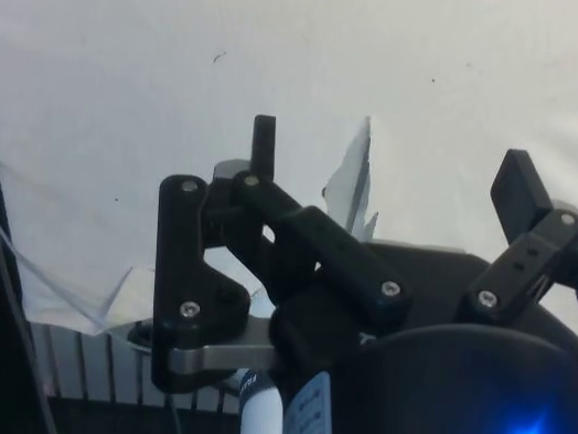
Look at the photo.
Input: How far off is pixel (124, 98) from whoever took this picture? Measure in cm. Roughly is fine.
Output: Approximately 66 centimeters.
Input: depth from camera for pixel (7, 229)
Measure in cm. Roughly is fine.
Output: Approximately 79 centimeters.
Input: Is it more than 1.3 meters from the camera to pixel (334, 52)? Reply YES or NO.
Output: NO.
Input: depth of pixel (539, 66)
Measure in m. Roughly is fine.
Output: Approximately 0.62 meters.
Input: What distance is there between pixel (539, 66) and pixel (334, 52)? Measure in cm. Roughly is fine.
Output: Approximately 19 centimeters.
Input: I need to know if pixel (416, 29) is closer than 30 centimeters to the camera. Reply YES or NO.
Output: NO.
